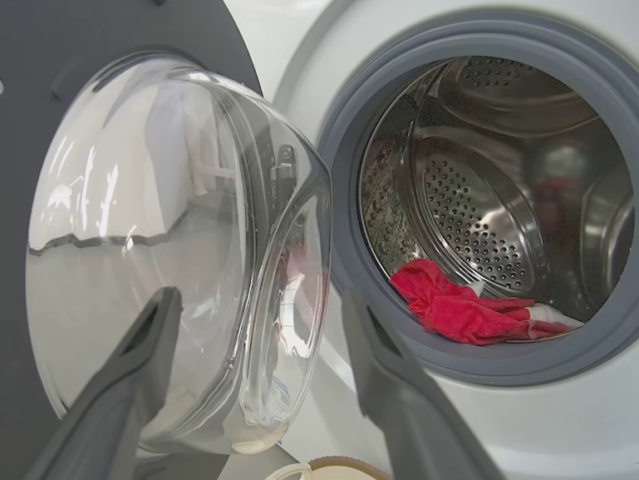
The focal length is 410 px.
Input: Is the separation between the spot at pixel <479, 365> and the camera under 900 millimetres? True or false?
Output: true
Input: hey which is further back, the spot at pixel <516, 91> or the spot at pixel <547, 413>
Output: the spot at pixel <516, 91>
Input: Is the spot at pixel <46, 341> less than 400 millimetres away from where the picture was taken? True or false?
Output: true
